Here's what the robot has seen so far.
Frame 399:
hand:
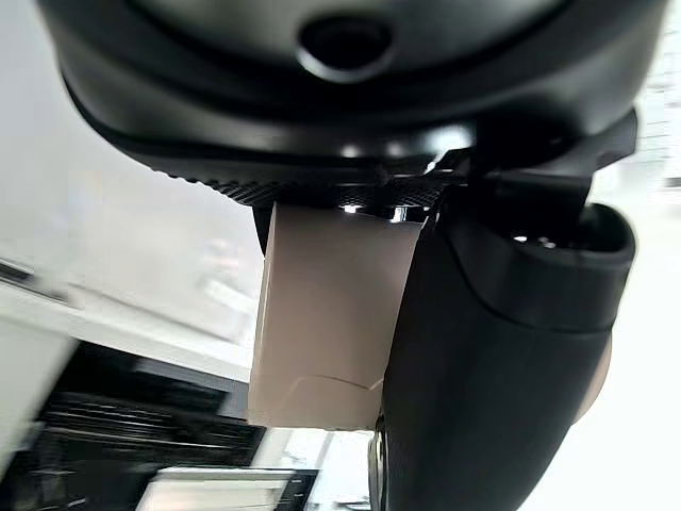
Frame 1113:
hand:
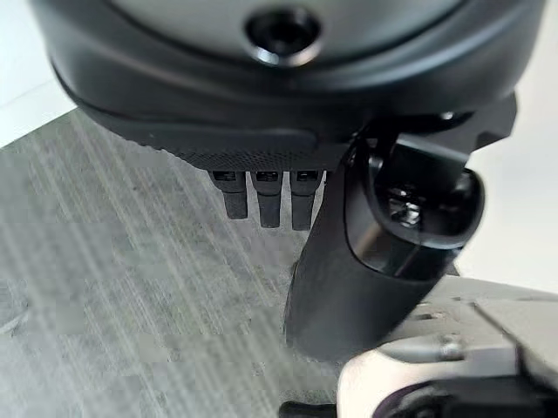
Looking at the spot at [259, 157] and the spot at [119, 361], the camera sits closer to the spot at [259, 157].
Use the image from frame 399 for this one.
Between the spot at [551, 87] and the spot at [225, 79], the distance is 4.7cm.
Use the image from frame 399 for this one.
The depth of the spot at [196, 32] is 4.2cm.
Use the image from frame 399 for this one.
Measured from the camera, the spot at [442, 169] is 5.9cm away.
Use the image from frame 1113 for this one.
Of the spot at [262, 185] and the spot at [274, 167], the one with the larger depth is the spot at [262, 185].
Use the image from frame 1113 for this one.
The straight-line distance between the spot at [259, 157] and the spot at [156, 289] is 54.7cm.
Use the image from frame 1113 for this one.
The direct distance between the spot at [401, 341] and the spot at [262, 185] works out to 9.2cm.
